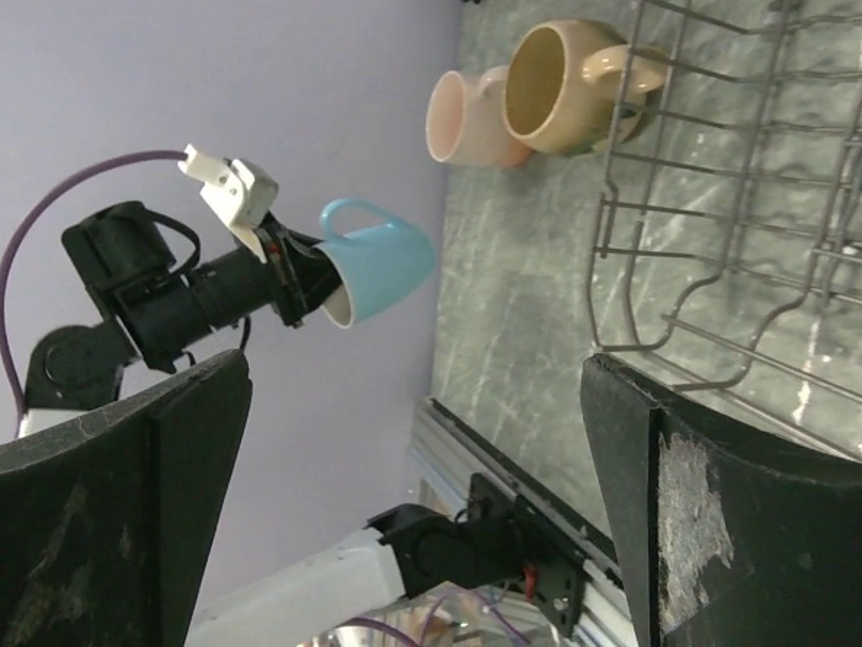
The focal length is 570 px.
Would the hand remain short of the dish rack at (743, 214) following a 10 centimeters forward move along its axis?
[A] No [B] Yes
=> [B]
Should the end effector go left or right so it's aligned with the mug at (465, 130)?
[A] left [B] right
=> [B]
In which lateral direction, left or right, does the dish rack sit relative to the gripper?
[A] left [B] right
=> [B]
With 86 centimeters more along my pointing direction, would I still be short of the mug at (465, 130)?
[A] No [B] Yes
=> [A]
